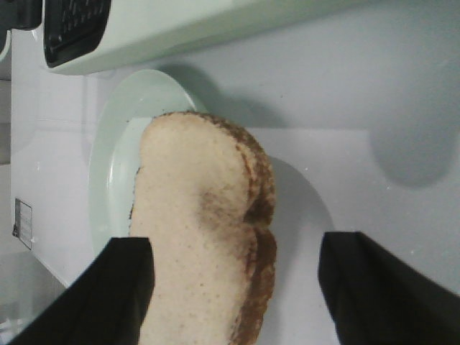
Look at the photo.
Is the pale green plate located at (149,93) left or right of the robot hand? left
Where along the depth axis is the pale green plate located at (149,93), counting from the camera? Roughly 0.249 metres.
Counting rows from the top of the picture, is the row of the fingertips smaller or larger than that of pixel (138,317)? Smaller.
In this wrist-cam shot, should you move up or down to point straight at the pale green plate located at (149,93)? Up.
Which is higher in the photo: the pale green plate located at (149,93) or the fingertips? The pale green plate located at (149,93).
